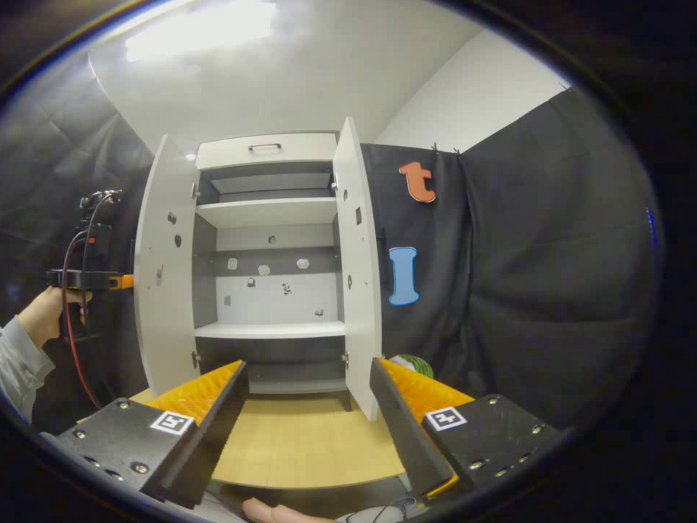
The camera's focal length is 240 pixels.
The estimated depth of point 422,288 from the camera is 112.9 centimeters.
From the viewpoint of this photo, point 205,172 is 65.0 centimeters away.
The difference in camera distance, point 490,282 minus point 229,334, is 46.1 centimeters.
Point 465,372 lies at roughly 113.1 centimeters from the camera.
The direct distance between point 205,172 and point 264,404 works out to 102.2 centimeters.
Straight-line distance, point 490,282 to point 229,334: 119.2 centimeters.
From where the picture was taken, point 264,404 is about 70.4 centimeters away.
